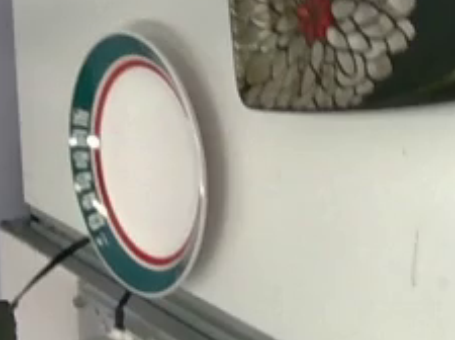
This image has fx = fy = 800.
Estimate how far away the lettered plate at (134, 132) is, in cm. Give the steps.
Physical size ≈ 19.6 cm
Opposite edges: (112, 36), (163, 294)
Size in the image = √((163 - 112)² + (294 - 36)²) = 263 px
Distance = focal length × physical size / size in the image = 800 × 19.6 / 263 = 59.6 cm
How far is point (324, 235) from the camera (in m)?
0.470
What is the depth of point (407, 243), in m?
0.419
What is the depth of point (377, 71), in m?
0.398
